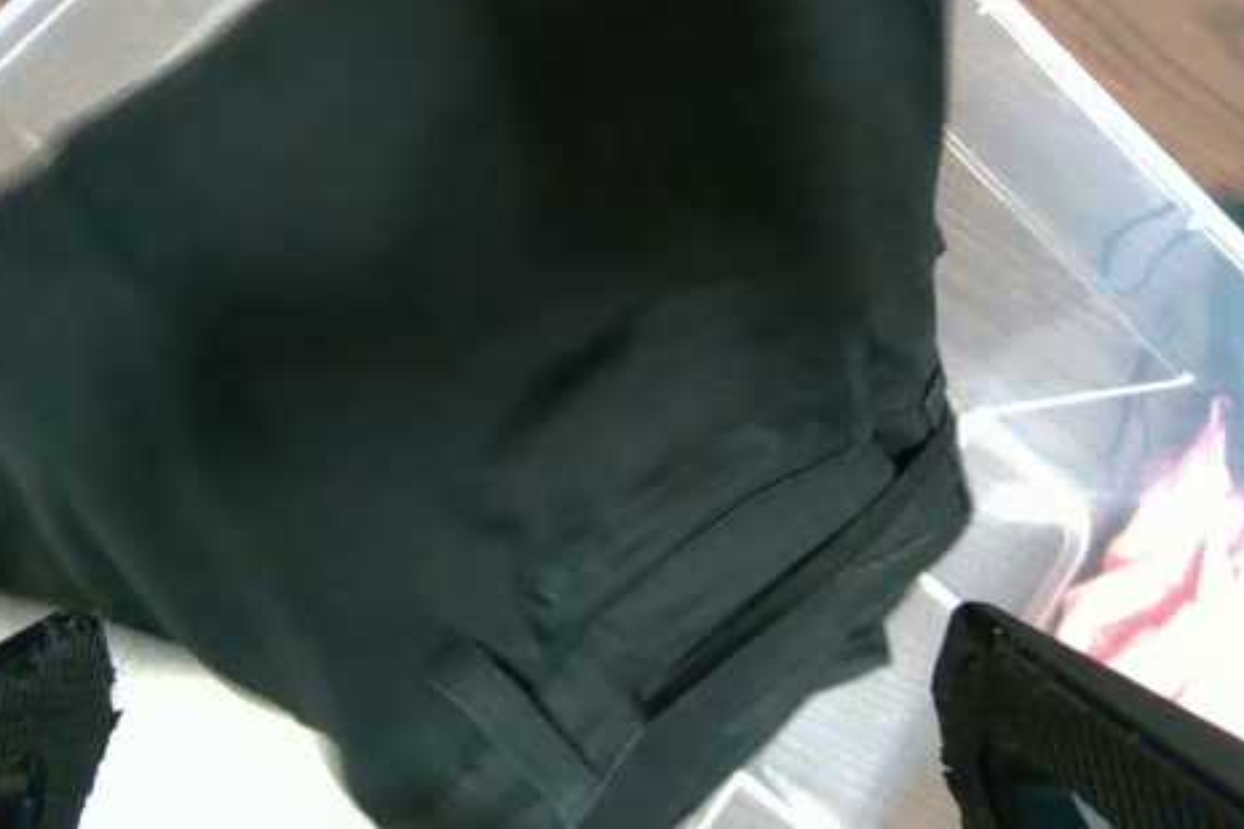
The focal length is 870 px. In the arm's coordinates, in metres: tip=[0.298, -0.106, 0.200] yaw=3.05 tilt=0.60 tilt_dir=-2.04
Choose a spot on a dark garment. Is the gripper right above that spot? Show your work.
Dark garment: pixel (418, 365)
Going straight down, the gripper lands at: (376, 534)
Error right in the image: about 0.010 m
Error up in the image: about 0.041 m
Image right, in the arm's axes = (cos(yaw), sin(yaw)) = (cos(3.05), sin(3.05)) = (-0.996, 0.091)
Image up, in the arm's axes = (-sin(yaw), cos(yaw)) = (-0.091, -0.996)
Move = error right * image right + error up * image up = 0.010 * (-0.996, 0.091) + 0.041 * (-0.091, -0.996) = (-0.014, -0.040) m
Target = tip + move = (0.298, -0.106) + (-0.014, -0.040) = (0.284, -0.146) m
Length of the move = sqrt((-0.014)^2 + (-0.040)^2) = 0.042 m
Lined up (within 0.02 m)? 0.042 >= 0.02, so no
